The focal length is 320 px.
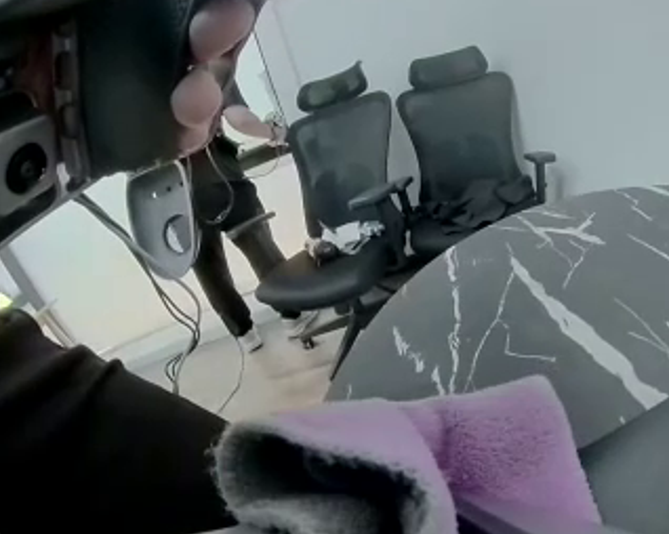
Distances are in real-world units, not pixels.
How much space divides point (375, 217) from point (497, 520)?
1.292 meters

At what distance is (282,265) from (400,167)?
0.712 metres

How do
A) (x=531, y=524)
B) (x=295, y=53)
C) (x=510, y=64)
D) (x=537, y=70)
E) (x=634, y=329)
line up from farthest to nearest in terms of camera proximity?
(x=295, y=53)
(x=510, y=64)
(x=537, y=70)
(x=634, y=329)
(x=531, y=524)

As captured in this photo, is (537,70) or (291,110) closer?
(537,70)

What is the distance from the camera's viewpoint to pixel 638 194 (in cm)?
33.2

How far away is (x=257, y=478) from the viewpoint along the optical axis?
79 millimetres

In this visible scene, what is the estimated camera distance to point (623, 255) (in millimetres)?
230

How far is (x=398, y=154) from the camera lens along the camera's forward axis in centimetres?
149.7

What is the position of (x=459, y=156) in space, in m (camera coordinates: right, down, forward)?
(0.526, -0.508, 1.336)

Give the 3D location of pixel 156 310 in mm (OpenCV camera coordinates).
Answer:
(-1365, 279, 2395)

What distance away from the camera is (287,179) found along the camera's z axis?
6.414 feet

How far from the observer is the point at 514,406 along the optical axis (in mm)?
90

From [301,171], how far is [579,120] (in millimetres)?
1131

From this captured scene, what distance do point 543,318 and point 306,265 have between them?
1.114 m

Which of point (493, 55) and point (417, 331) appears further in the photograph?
point (493, 55)

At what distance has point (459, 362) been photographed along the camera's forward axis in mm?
203

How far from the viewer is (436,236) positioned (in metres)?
1.115
